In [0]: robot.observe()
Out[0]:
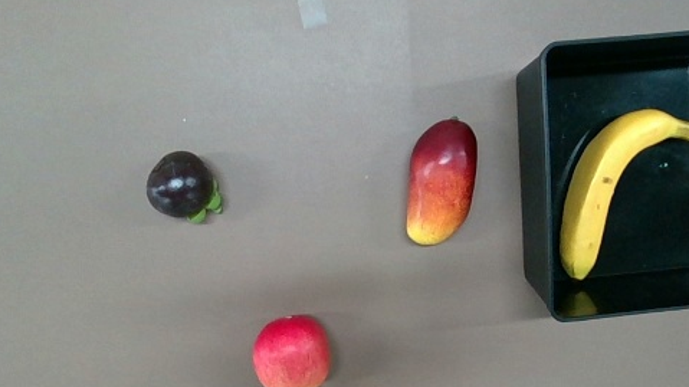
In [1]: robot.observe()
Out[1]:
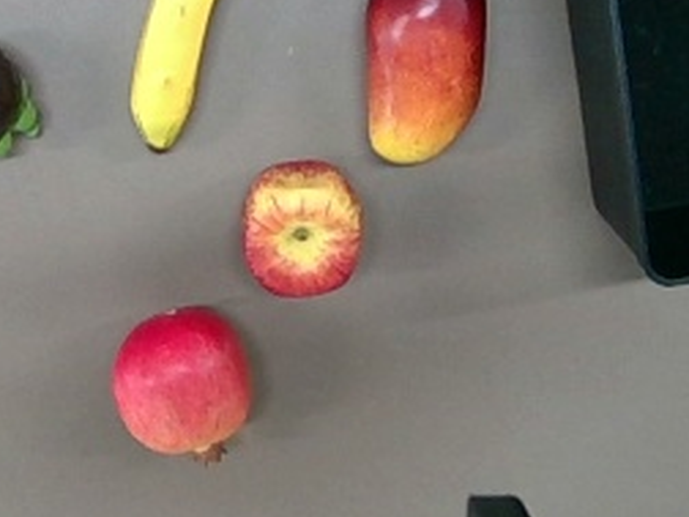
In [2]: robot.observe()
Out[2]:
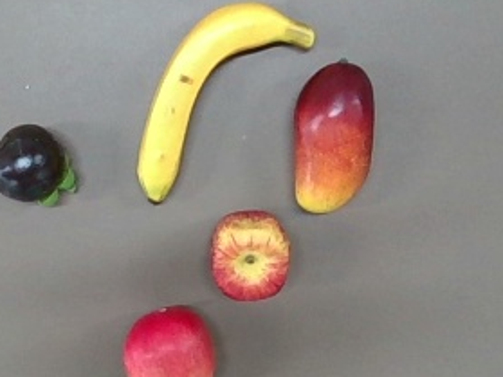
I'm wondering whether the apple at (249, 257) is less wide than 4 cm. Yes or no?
No.
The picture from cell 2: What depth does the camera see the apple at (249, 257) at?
55.4 cm.
